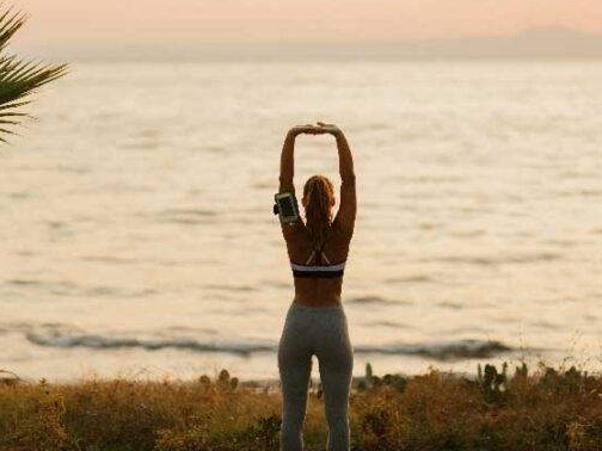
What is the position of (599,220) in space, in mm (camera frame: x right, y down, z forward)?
(9577, -173, 45303)

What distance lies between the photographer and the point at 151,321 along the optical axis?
82.8 ft

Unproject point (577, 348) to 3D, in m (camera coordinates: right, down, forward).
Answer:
(4.26, 1.90, 21.71)

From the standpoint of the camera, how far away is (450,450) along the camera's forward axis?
10.2 metres

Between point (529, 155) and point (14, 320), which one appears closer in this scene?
point (14, 320)

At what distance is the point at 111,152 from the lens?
77.3m

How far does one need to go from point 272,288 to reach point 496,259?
8627 millimetres

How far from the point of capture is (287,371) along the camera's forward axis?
26.2 ft

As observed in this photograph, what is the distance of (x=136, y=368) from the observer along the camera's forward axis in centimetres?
2056

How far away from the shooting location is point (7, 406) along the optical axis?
37.2 feet

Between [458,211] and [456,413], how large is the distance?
38.2 m

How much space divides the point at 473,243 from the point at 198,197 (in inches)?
644

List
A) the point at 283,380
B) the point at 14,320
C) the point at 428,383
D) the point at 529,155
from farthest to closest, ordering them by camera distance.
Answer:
the point at 529,155 > the point at 14,320 > the point at 428,383 > the point at 283,380

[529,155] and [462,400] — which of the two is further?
[529,155]

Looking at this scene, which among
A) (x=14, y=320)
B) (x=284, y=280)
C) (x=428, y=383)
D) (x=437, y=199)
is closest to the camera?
(x=428, y=383)

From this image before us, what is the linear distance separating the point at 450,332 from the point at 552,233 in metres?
18.5

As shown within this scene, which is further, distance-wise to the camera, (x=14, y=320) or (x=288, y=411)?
(x=14, y=320)

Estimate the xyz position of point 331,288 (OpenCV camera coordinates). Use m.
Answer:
(0.17, 0.35, 7.91)

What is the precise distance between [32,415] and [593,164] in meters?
60.9

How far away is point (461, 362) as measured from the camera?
2120cm

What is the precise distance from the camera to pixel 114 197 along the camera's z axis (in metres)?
53.3

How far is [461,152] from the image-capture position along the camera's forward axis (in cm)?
7839

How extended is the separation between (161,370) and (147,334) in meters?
4.09
